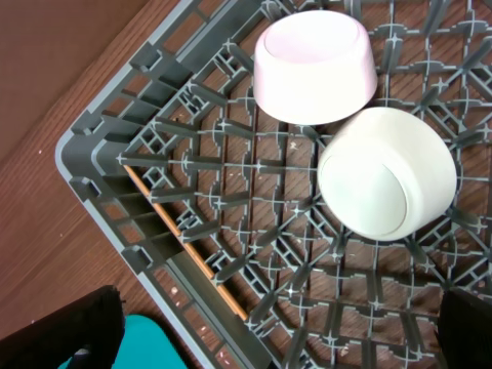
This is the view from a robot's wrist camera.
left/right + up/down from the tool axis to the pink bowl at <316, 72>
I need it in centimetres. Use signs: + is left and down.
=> [-2.7, -4.2]
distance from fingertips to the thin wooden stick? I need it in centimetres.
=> 31.2
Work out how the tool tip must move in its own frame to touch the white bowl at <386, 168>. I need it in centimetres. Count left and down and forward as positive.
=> [-7.9, 2.2, 15.9]
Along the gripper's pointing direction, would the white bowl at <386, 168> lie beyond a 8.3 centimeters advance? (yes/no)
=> Yes
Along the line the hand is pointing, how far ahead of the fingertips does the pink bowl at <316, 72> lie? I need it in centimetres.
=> 20.5
